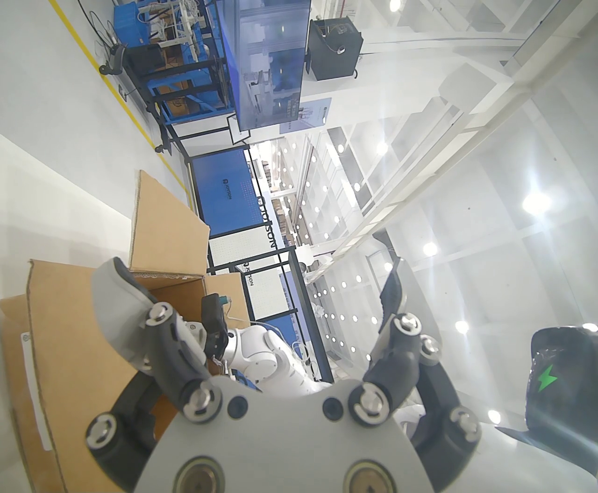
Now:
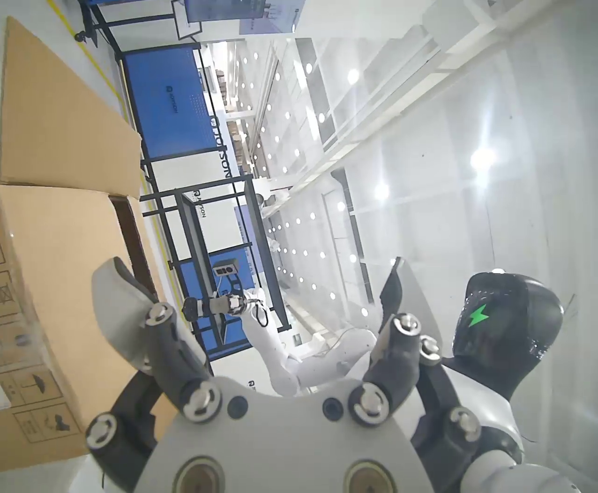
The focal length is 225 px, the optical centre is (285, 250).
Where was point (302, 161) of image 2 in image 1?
[342, 226]
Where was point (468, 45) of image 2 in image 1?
[490, 103]
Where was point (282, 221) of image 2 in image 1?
[327, 286]
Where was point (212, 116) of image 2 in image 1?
[259, 196]
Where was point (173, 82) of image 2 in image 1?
[228, 175]
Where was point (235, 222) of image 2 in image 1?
[281, 288]
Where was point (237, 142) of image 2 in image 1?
[280, 215]
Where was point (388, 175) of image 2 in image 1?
[434, 232]
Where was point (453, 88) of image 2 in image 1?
[485, 143]
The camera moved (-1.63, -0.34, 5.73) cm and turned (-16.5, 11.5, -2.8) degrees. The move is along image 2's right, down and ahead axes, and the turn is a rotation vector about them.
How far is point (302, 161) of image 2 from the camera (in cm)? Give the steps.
Match in image 1: (342, 226)
Lens distortion: small
Without the rotation = (342, 226) rotated by (16.5, -11.5, 2.8) degrees = (301, 160)
Shift in x = 301 - 302 = -1 px, too small to triangulate
Depth by eye ≈ 601.4 cm
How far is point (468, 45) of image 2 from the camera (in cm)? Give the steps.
Match in image 1: (490, 103)
Lens distortion: too large to triangulate
Depth by eye ≈ 312.7 cm
